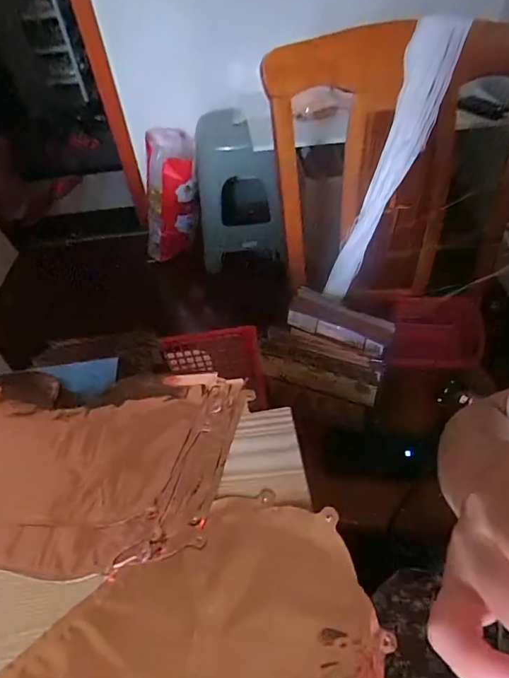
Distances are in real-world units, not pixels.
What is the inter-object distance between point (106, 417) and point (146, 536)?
0.142 m

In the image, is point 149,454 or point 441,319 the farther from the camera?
point 441,319

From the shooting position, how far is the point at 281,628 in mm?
327

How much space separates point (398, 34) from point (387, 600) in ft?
2.673

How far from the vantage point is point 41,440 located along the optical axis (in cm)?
45.4

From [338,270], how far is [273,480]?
593 millimetres

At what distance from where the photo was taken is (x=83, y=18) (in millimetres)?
1503

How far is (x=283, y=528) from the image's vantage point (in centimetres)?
37.2

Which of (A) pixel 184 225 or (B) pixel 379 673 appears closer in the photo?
(B) pixel 379 673

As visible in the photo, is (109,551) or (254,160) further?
(254,160)

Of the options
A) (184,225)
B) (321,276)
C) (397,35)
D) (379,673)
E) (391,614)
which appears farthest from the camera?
(321,276)

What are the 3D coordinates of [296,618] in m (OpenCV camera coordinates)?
(0.032, 0.211, 0.330)

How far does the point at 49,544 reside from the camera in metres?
0.380

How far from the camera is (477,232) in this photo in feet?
3.310

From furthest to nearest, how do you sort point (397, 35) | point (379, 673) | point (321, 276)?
point (321, 276), point (397, 35), point (379, 673)

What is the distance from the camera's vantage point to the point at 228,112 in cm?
179.7

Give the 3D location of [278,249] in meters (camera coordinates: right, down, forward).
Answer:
(0.104, -0.390, 1.974)

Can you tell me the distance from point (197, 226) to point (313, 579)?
167.3 cm

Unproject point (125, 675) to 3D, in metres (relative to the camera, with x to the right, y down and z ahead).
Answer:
(-0.091, 0.238, 0.311)

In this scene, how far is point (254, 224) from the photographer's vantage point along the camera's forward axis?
1.881m

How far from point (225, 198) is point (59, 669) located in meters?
1.667

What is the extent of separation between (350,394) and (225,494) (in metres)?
0.372

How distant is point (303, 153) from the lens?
1.687 meters
